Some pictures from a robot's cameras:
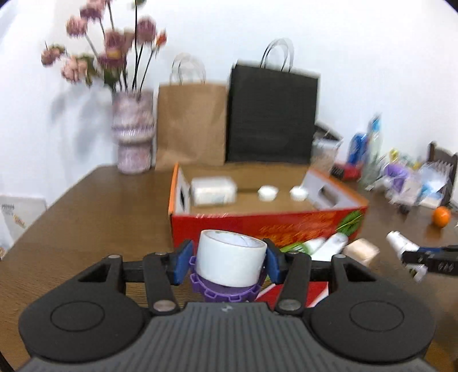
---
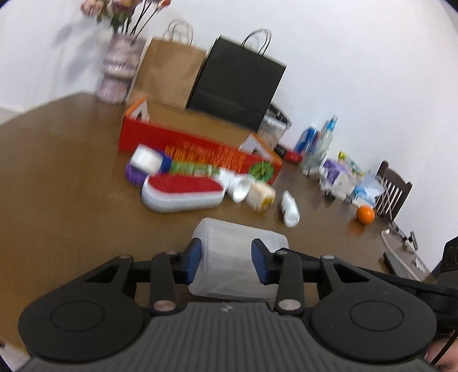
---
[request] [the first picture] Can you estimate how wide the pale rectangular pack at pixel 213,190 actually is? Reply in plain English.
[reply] Looks like 9.3 centimetres.
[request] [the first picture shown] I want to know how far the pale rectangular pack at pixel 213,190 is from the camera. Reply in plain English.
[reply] Depth: 42.7 centimetres.
